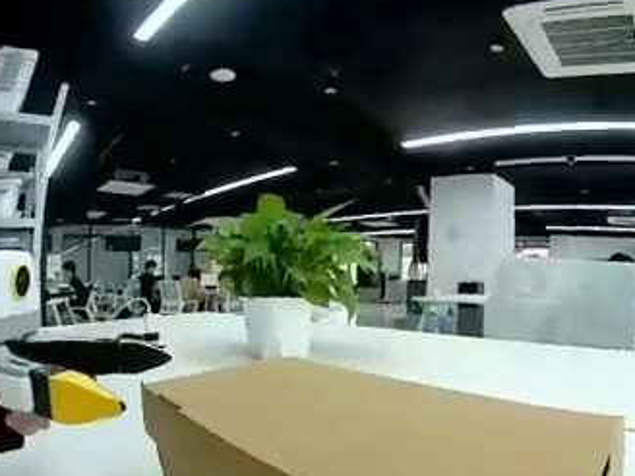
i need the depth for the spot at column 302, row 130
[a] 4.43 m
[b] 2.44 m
a
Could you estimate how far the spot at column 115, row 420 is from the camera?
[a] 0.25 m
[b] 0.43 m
b
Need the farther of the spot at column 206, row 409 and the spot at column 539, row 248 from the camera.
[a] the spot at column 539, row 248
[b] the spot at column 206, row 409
a
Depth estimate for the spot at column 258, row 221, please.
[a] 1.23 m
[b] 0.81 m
b
